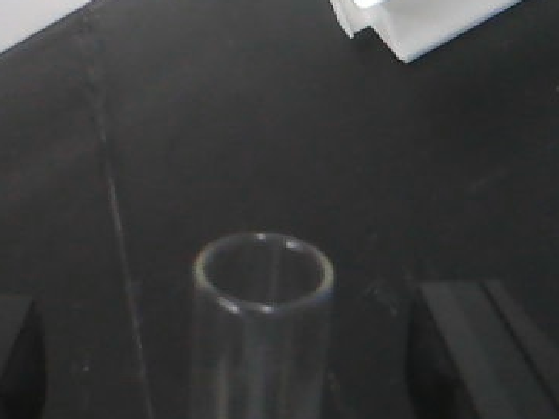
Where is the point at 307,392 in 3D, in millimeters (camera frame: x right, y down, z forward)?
(7, 44, 190)

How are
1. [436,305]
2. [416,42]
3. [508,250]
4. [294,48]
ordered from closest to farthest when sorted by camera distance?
[436,305] < [508,250] < [416,42] < [294,48]

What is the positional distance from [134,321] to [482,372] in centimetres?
26.9

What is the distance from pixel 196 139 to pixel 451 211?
0.163 m

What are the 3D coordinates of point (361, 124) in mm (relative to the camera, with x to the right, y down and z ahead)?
(39, -41, 363)

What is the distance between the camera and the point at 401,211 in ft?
1.040

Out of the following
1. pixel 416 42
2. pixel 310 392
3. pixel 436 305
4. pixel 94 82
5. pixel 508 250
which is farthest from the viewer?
pixel 94 82

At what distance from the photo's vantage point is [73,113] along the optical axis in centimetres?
50.0

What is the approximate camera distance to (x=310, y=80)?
1.323 ft

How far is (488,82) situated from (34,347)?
0.281 metres

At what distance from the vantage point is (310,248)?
30.1 centimetres

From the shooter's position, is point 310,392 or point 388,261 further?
point 388,261

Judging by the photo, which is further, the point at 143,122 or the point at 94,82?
the point at 94,82

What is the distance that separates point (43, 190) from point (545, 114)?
0.940 ft

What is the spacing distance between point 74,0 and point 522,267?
0.418m

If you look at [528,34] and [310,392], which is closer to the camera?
[310,392]

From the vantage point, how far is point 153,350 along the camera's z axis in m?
0.327

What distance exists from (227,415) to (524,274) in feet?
0.595

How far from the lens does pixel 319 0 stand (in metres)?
0.453

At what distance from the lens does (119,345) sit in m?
0.338

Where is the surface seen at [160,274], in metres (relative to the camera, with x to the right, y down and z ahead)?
(-0.055, 0.031, 0.356)

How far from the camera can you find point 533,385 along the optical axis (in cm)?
9.0

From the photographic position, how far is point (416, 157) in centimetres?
33.3
